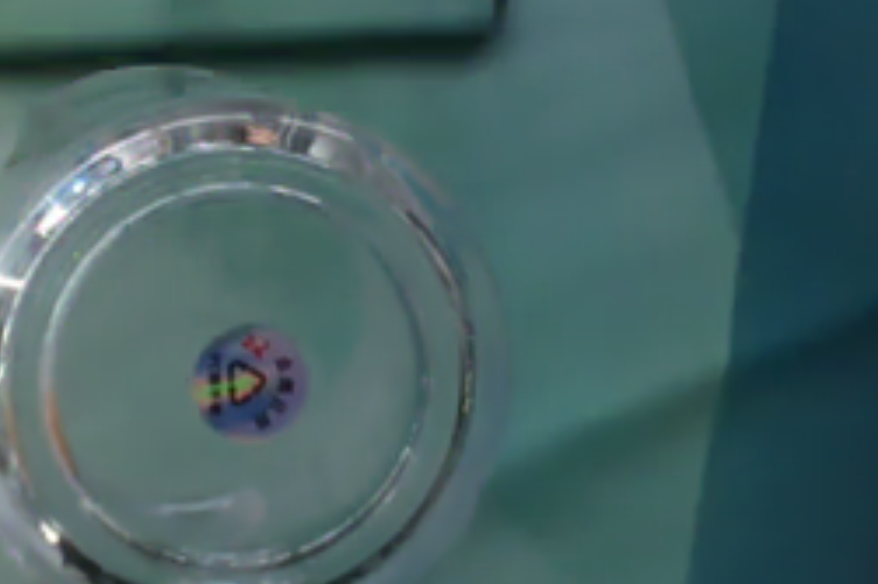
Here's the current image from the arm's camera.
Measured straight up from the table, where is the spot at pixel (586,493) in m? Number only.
0.000
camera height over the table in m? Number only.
0.479
